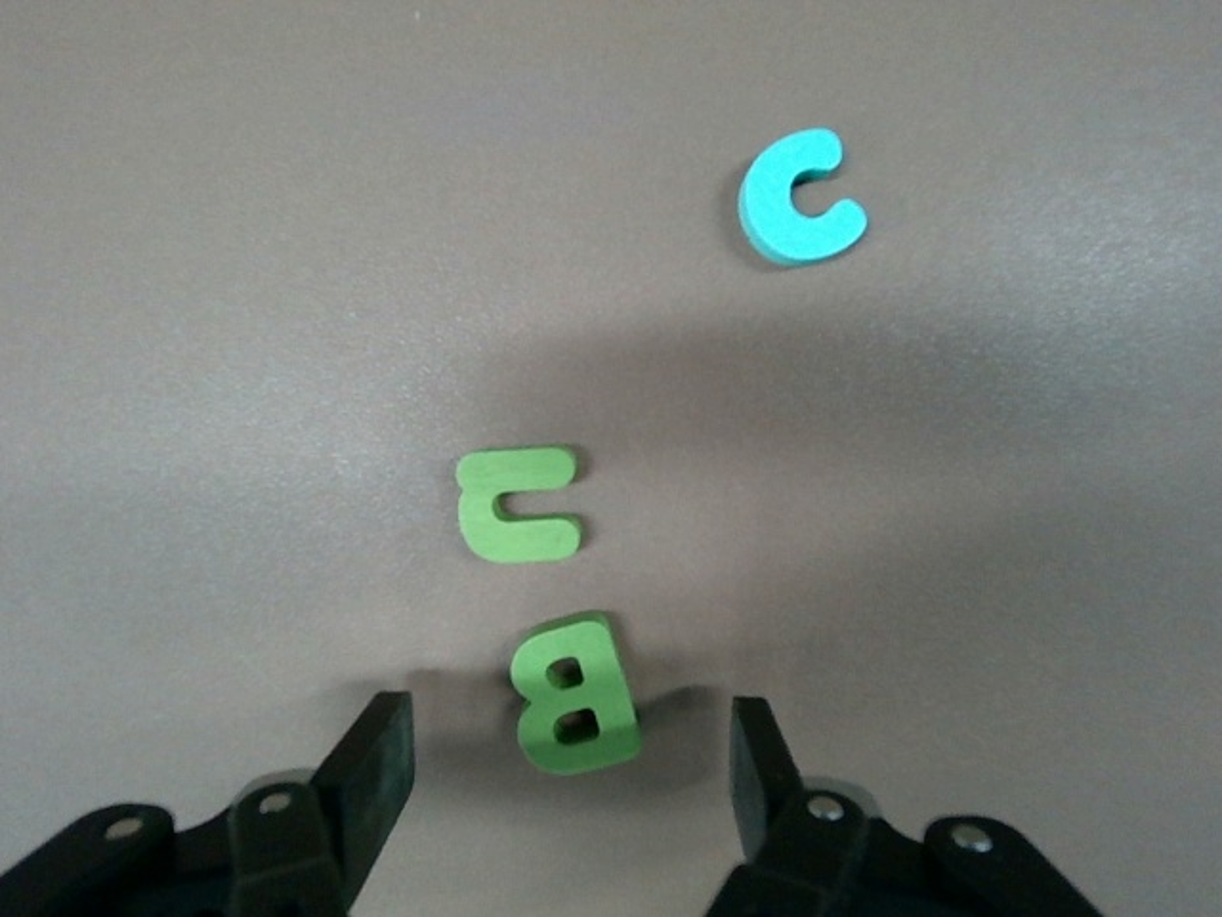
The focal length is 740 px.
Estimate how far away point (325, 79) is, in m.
0.151
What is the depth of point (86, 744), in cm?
16.4
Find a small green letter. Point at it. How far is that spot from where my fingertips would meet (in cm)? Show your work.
Where the fingertips would meet: pixel (570, 746), depth ~ 16.4 cm
Small green letter: pixel (579, 726), depth ~ 16.1 cm
Forward = object depth - fingertip depth = 16.1 - 16.4 = -0.3 cm
Right of the fingertips ~ 0.2 cm
Down from the fingertips ~ -0.6 cm
Total distance = sqrt(forward**2 + right**2 + down**2) = sqrt((-0.3)**2 + 0.2**2 + (-0.6)**2) = 0.7 cm
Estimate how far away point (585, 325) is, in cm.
15.5
